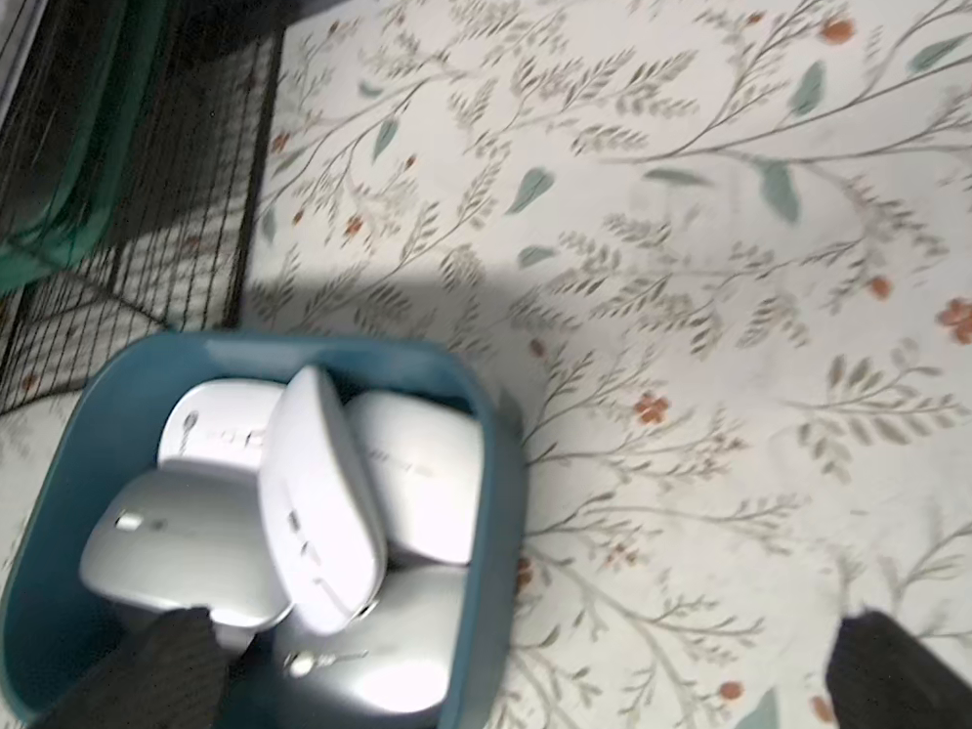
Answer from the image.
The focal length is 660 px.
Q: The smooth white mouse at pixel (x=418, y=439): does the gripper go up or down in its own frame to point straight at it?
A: Down.
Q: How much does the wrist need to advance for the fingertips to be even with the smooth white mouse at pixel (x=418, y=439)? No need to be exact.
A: Roughly 18 centimeters.
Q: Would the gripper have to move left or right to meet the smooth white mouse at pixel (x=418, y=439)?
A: Left.
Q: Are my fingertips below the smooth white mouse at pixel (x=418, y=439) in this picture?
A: Yes.
